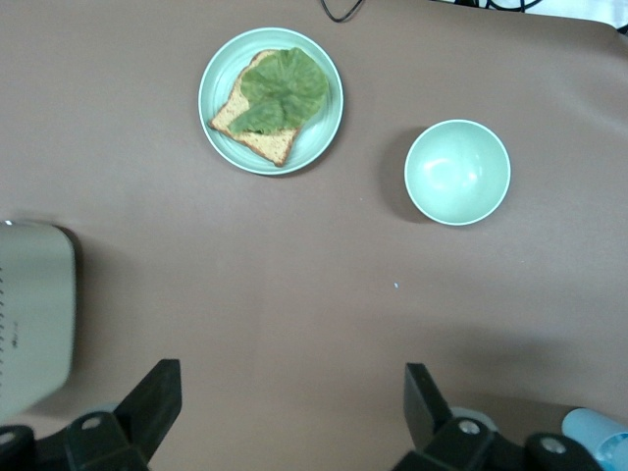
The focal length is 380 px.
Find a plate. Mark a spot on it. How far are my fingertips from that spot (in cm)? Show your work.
Where the fingertips would meet: at (293, 383), depth ≈ 16.4 cm
Plate: at (234, 56), depth ≈ 52.8 cm
Forward = object depth − fingertip depth = 52.8 − 16.4 = 36.4 cm
Right of the fingertips ≈ -10.6 cm
Down from the fingertips ≈ -31.8 cm
Total distance = √(forward² + right² + down²) = √(36.4² + (-10.6)² + (-31.8)²) = 49.5 cm
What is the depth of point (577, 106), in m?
0.528
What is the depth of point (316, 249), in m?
0.550
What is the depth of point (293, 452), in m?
0.566
